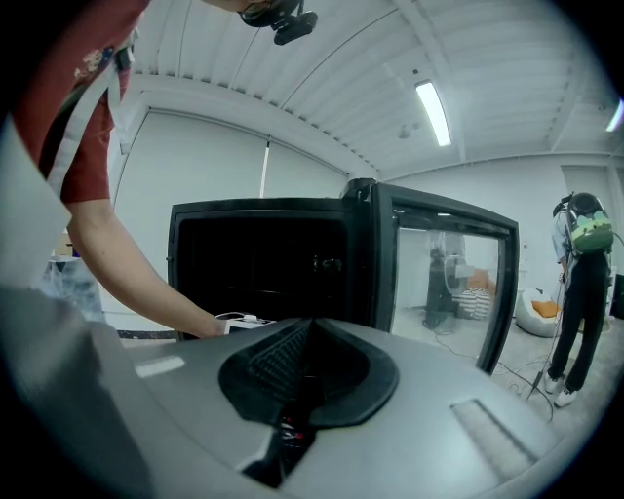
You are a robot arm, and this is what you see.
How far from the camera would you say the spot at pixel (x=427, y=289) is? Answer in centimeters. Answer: 18 cm
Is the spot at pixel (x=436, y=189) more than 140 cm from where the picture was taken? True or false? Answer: true
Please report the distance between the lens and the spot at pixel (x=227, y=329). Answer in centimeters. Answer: 17 cm
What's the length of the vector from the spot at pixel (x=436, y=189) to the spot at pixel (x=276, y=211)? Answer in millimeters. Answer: 3653 mm
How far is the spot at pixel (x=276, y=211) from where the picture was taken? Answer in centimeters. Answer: 22 cm
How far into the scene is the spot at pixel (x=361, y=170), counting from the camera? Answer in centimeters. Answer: 293 cm
